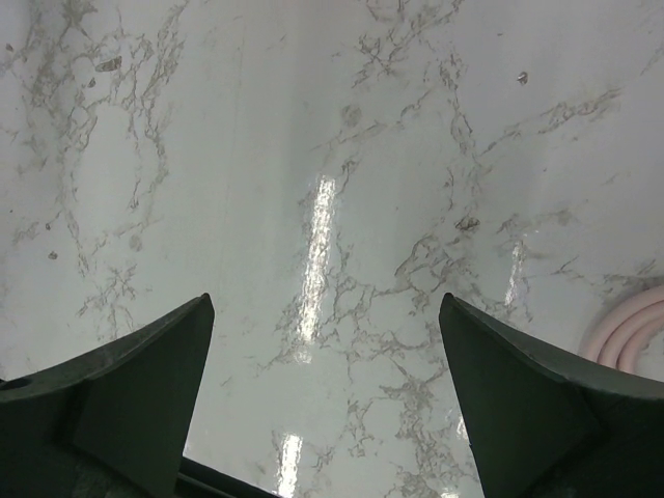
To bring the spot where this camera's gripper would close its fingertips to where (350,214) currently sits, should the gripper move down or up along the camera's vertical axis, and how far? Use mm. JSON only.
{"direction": "up", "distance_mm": 43}

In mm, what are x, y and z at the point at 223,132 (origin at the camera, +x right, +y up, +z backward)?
(-73, 81, -279)

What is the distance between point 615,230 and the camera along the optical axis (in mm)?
213

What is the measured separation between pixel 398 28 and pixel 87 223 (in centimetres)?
27.8

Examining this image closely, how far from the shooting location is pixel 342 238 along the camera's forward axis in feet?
0.859

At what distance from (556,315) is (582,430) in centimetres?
18.3

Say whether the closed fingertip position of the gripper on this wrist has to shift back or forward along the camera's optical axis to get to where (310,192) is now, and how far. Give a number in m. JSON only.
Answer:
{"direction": "forward", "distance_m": 0.115}

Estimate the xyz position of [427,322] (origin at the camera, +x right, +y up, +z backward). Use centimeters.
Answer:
(6.1, -4.5, -25.1)

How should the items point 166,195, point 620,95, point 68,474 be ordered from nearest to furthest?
point 68,474 → point 620,95 → point 166,195

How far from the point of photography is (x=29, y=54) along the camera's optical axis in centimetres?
32.5

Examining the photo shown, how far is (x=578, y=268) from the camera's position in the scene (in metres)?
0.221

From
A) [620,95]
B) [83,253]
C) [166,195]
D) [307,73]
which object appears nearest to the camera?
[620,95]

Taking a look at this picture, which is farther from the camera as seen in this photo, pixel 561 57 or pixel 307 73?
pixel 307 73

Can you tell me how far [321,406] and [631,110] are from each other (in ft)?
0.832

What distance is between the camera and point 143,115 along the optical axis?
0.976 ft

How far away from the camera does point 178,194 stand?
0.297 metres

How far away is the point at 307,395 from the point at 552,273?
0.582ft

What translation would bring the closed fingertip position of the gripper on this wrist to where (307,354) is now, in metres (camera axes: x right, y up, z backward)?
(-0.014, -0.052, -0.133)

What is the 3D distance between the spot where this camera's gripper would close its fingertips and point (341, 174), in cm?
12.7

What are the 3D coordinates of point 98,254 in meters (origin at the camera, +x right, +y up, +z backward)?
(-0.191, -0.004, -0.331)

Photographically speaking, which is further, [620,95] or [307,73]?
[307,73]

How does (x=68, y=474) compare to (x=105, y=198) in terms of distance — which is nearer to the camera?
(x=68, y=474)

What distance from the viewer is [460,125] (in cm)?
23.0

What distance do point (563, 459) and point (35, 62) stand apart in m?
0.421

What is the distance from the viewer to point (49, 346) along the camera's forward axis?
0.365 metres

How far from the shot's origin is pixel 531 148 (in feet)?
0.722
